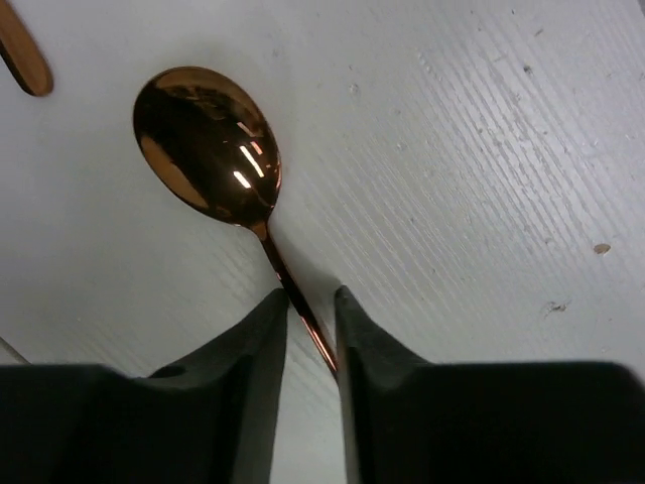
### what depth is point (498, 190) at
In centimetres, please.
14.0 centimetres

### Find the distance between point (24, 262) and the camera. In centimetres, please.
14.9 centimetres

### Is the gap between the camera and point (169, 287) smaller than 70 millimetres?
no

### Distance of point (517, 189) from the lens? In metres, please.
0.140 metres

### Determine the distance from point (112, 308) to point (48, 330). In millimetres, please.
29 millimetres

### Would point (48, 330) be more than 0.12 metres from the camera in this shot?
yes

